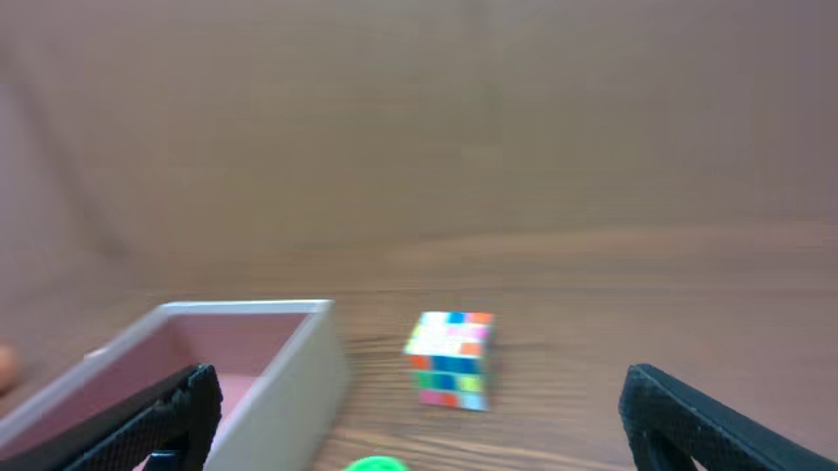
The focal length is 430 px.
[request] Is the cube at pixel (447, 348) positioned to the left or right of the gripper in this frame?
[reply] right
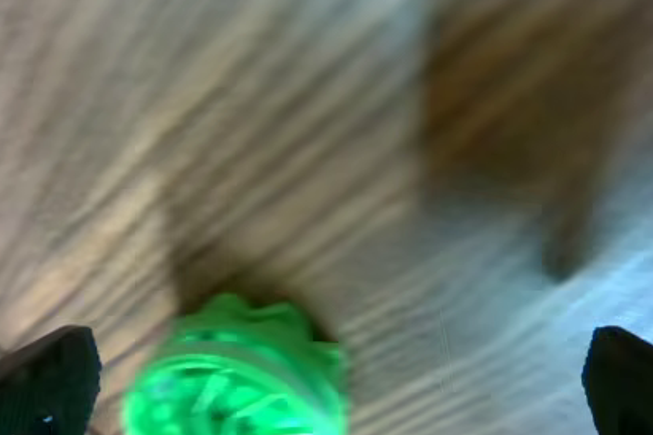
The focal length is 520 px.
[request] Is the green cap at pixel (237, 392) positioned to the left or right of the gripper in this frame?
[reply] left
